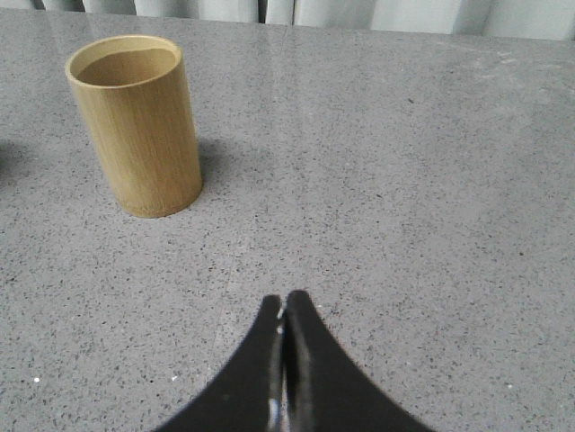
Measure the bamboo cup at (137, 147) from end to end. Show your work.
Actual size ≈ 14.6 cm
Opposite edges: (119, 36), (149, 217)
Apparent size = sqrt((149 - 119)^2 + (217 - 36)^2) = 183 px
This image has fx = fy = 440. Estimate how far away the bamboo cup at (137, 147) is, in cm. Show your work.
Distance from the camera = focal length * actual size / apparent size = 440 * 14.6 / 183 = 35.1 cm
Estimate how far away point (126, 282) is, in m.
0.339
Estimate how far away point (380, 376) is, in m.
0.291
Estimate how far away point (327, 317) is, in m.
0.320
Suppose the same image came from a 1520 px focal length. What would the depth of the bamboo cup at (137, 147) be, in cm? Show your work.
Distance from the camera = focal length * actual size / apparent size = 1520 * 14.6 / 183 = 121.3 cm
